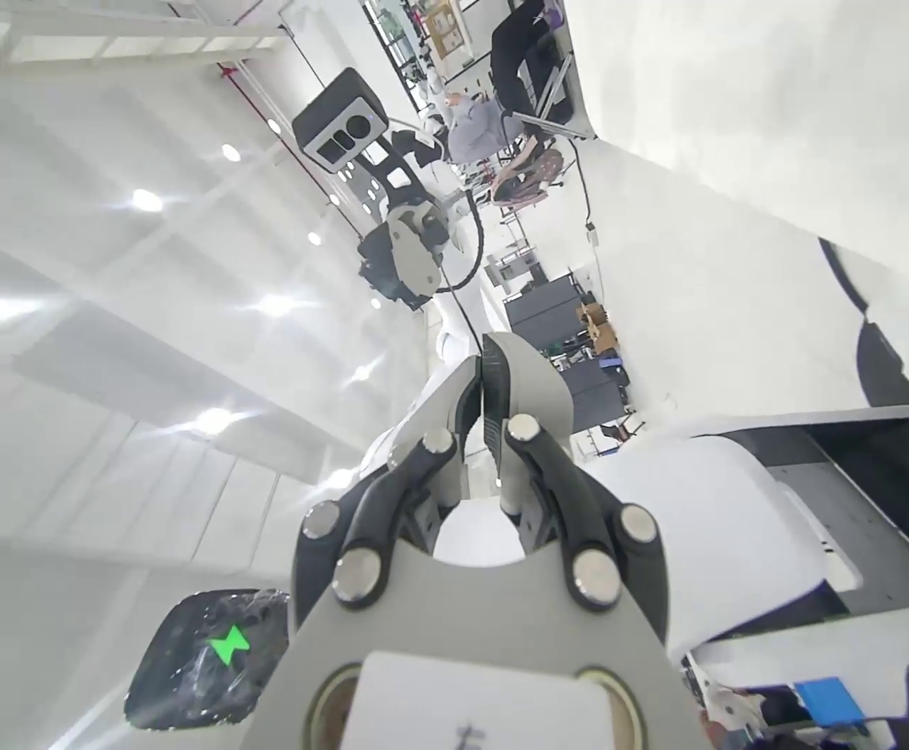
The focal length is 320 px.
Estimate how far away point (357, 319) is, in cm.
613.3
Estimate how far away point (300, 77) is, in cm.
606.5
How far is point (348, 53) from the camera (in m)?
5.638
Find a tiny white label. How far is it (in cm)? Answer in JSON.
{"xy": [408, 702], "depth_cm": 4.6}
